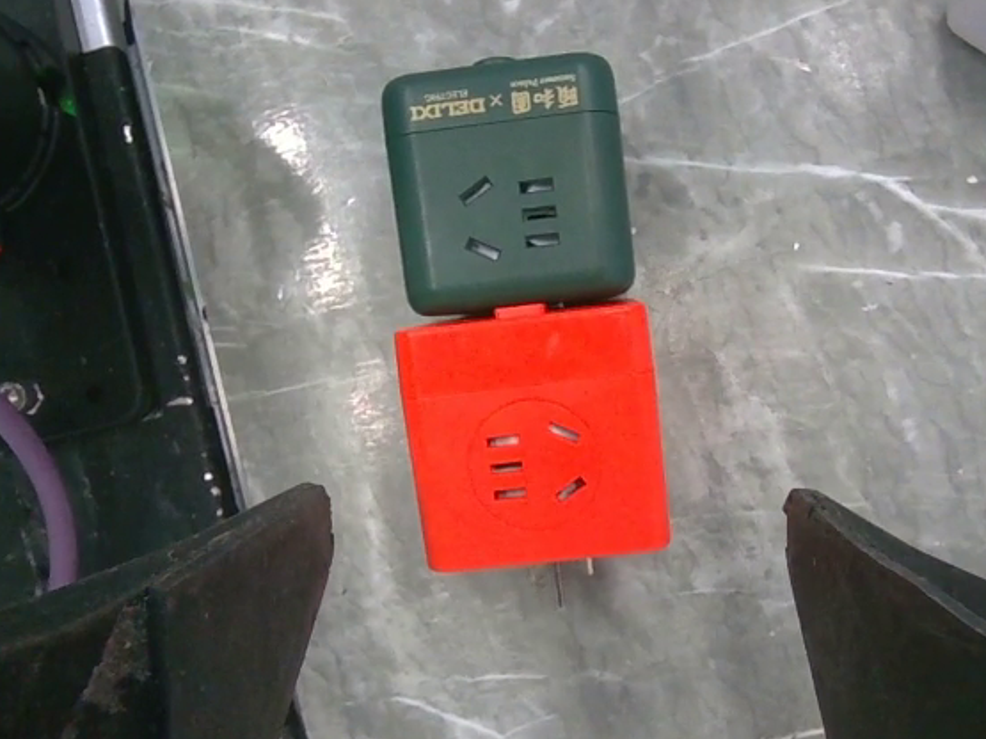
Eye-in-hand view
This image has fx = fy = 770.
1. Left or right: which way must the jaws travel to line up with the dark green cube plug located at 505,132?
left
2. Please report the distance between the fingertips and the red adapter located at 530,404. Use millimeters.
about 36mm
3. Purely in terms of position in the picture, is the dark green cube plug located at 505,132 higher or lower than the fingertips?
higher
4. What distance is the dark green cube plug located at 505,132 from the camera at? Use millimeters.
about 180mm
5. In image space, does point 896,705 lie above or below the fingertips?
below
